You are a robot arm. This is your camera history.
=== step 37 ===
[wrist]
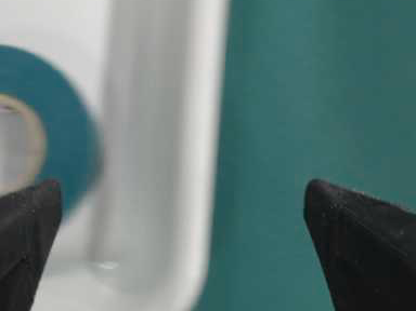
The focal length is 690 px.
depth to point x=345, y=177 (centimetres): 24.3
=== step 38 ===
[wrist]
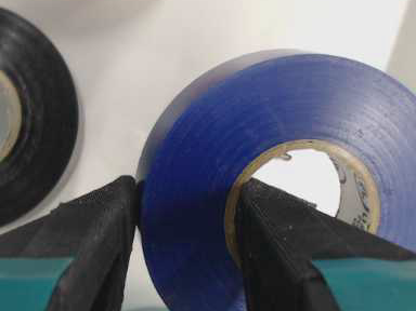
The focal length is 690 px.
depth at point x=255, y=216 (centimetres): 11.3
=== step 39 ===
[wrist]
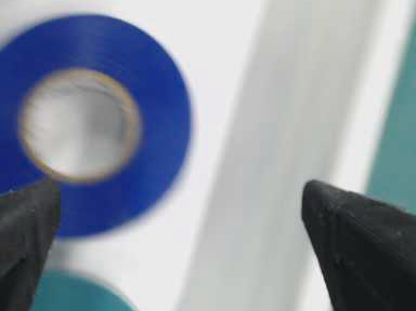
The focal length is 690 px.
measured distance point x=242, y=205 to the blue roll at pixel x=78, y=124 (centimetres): 6.2
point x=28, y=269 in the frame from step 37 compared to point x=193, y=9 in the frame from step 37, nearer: point x=28, y=269 in the frame from step 37
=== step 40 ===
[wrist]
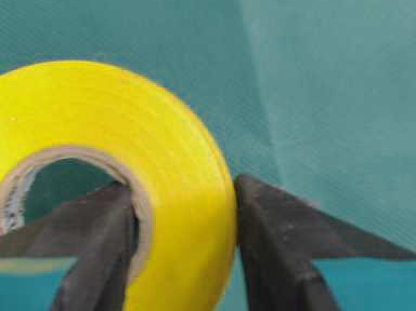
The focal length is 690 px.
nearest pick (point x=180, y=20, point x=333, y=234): point x=333, y=234
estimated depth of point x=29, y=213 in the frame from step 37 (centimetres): 13.9
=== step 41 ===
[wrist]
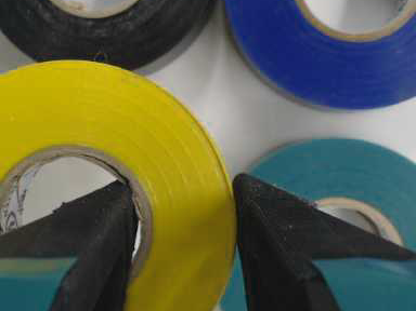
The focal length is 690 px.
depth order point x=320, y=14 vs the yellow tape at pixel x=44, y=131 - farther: point x=320, y=14
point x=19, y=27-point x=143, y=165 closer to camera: point x=143, y=165
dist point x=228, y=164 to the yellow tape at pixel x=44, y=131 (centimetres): 9.1
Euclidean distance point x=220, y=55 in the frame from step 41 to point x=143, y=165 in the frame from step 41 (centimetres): 9.0
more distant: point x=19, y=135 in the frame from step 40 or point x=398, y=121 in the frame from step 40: point x=398, y=121 in the frame from step 40
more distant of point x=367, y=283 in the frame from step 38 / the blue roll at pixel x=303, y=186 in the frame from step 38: blue roll at pixel x=303, y=186 in the frame from step 38
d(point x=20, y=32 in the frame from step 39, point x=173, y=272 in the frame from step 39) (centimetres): 9.3
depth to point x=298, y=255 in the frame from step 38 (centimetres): 9.2
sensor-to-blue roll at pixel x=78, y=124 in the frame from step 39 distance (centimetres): 22.9
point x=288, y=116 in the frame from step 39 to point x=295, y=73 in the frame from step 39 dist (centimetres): 1.5
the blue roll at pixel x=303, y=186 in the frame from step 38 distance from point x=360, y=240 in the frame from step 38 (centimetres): 12.0
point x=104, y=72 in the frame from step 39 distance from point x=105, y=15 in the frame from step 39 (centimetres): 1.8
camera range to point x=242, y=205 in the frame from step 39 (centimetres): 23.5
